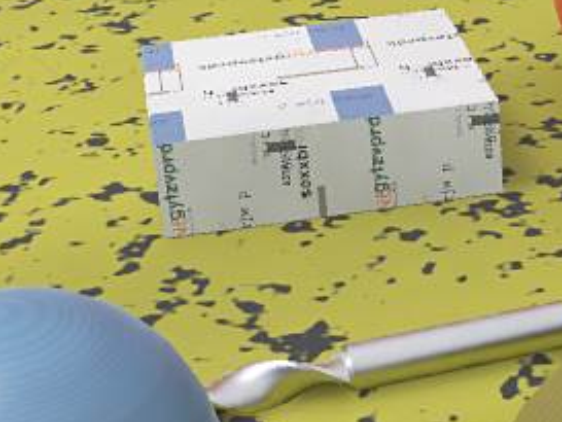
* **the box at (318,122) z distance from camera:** 44.6 centimetres.
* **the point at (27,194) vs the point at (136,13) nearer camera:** The point at (27,194).
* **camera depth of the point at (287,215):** 45.6 centimetres.
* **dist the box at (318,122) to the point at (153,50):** 7.5 centimetres.
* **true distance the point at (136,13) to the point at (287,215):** 17.9 centimetres.
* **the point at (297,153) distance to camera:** 44.9 centimetres.
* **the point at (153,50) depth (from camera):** 50.1 centimetres.
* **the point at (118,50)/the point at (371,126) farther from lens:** The point at (118,50).
